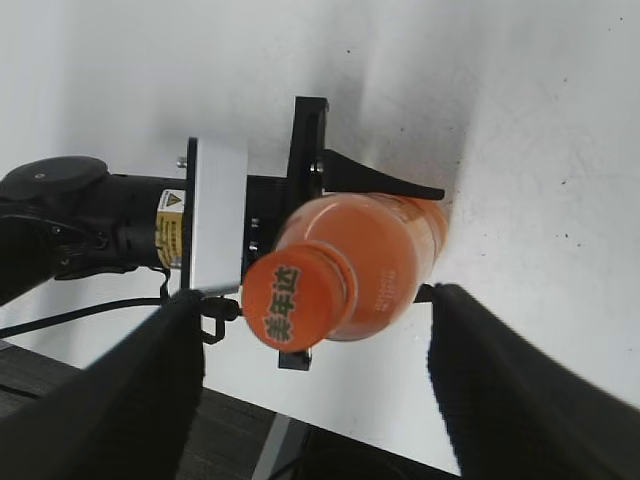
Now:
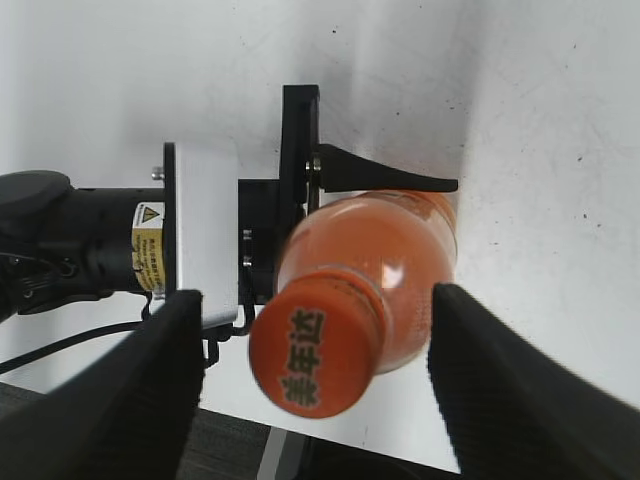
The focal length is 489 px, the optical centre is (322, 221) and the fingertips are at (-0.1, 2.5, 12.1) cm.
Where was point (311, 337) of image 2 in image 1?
[288, 287]
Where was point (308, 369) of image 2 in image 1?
[284, 312]
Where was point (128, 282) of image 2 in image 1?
[150, 258]
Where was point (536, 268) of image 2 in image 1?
[519, 280]
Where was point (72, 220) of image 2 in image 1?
[107, 200]
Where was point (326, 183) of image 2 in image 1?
[327, 184]
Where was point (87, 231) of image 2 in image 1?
[119, 210]
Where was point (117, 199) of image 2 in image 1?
[146, 185]
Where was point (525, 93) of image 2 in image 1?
[518, 120]
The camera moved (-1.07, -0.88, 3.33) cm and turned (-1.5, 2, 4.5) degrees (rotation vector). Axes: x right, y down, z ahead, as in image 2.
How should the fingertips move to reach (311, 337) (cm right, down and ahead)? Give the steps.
Same point in image 1: (288, 287)
Lens distortion: small
With the camera's turn undone = (288, 287) rotated by (1.5, -2, -4.5) degrees = (276, 277)
Parallax in y = 277 − 337 = -60 px
Pixels from centre = 277 − 221 = 56 px
Depth = (focal length × move down − pixels from centre × move ahead) ÷ parallax = (489 × (-0.88) − 56 × 3.33) ÷ (-60) = (-430.32 − 186.48) ÷ (-60) = -616.8 ÷ (-60) = 10.3 cm
Right of the camera = (x − centre x) × depth ÷ focal length = (311 − 322) × 10.3 ÷ 489 = -0.2 cm
Down from the camera = (y − centre y) × depth ÷ focal length = (337 − 221) × 10.3 ÷ 489 = 2.4 cm
From the fingertips = (right, down, depth) − fingertips = (-0.2, 2.4, 10.3) − (-0.1, 2.5, 12.1) = (-0.1, -0.1, -1.8) cm
Between the fingers? yes
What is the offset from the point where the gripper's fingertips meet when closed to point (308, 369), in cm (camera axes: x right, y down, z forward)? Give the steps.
Same point in image 1: (284, 312)
Lens distortion: small
With the camera's turn undone = (284, 312) rotated by (1.5, -2, -4.5) degrees = (274, 302)
Parallax in y = 302 − 369 = -67 px
Pixels from centre = 302 − 221 = 81 px
Depth = (focal length × move down − pixels from centre × move ahead) ÷ parallax = (489 × (-0.88) − 81 × 3.33) ÷ (-67) = (-430.32 − 269.73) ÷ (-67) = -700.05 ÷ (-67) = 10.4 cm
Right of the camera = (x − centre x) × depth ÷ focal length = (308 − 322) × 10.4 ÷ 489 = -0.3 cm
Down from the camera = (y − centre y) × depth ÷ focal length = (369 − 221) × 10.4 ÷ 489 = 3.1 cm
From the fingertips = (right, down, depth) − fingertips = (-0.3, 3.1, 10.4) − (-0.1, 2.5, 12.1) = (-0.2, 0.6, -1.7) cm
Between the fingers? yes
